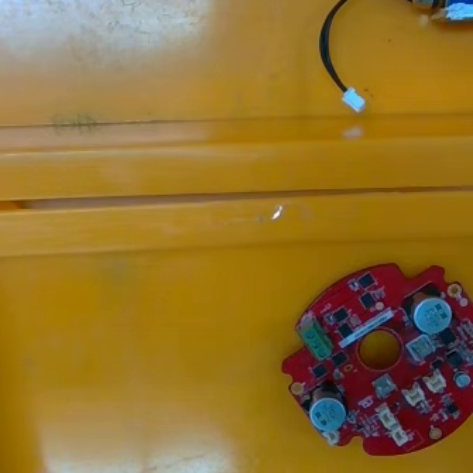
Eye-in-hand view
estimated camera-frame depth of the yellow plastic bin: 274 mm
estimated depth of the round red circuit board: 262 mm
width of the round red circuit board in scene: 89 mm
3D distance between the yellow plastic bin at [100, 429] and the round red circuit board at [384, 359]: 143 mm
